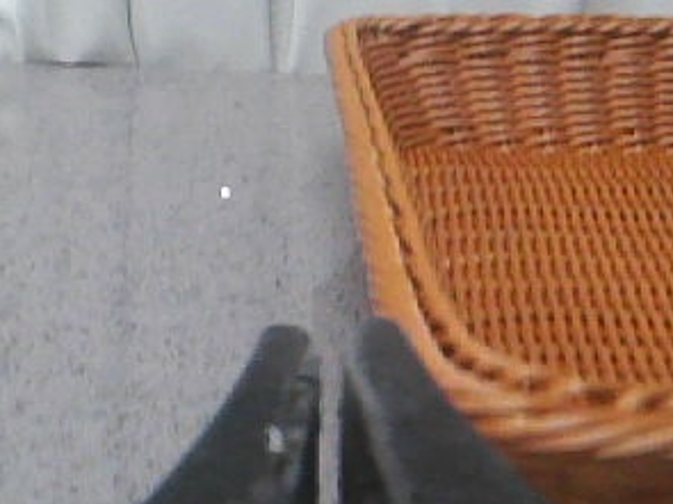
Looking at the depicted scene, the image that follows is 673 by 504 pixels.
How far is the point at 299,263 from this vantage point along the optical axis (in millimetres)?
418

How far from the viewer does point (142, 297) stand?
0.39 meters

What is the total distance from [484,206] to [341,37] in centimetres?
9.6

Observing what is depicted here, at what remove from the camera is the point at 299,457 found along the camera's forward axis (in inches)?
3.35

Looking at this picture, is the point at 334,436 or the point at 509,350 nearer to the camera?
the point at 334,436

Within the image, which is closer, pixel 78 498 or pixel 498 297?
pixel 78 498

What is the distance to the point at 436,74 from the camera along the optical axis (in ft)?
1.65

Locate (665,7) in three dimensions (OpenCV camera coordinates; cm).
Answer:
(19.2, -14.3, 65.1)

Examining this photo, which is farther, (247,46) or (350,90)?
(247,46)

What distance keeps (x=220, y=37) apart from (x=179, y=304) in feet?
0.98

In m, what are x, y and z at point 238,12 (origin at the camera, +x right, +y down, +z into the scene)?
(-0.057, -0.138, 0.638)

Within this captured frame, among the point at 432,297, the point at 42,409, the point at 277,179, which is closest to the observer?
the point at 432,297

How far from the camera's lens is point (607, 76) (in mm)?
507

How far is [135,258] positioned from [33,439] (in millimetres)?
116

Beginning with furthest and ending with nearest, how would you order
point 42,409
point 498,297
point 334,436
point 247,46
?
point 247,46, point 498,297, point 42,409, point 334,436

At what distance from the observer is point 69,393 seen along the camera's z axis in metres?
0.33

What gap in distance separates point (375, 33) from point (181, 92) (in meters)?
0.16

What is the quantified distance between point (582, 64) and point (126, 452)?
294 mm

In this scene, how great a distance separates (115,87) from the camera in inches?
24.11

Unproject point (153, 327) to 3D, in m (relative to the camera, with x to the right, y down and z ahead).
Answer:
(-0.060, 0.024, 0.370)

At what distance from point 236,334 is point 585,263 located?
12.6 cm

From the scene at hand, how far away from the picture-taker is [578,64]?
505 millimetres

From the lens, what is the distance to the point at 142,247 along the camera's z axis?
42.7 cm
